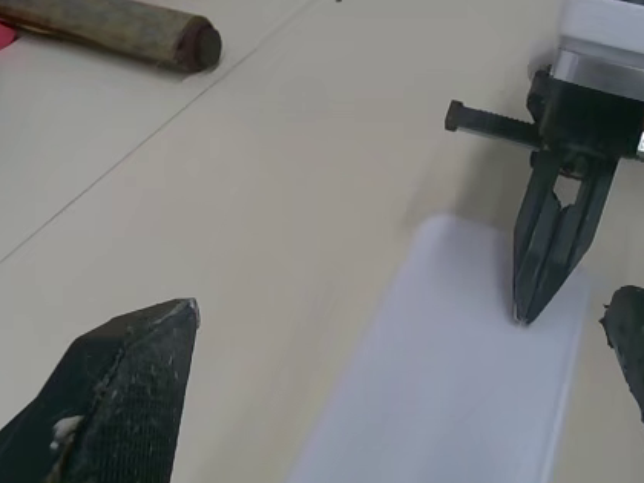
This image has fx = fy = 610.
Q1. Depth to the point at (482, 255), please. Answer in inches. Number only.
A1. 12.5

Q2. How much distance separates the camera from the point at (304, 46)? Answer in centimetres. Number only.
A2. 49.6

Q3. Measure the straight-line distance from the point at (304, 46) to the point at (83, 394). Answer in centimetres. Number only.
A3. 46.3

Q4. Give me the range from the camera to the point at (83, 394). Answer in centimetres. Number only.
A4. 6.6

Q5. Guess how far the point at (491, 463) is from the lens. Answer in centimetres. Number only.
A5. 23.9

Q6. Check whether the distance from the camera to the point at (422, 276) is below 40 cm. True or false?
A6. True

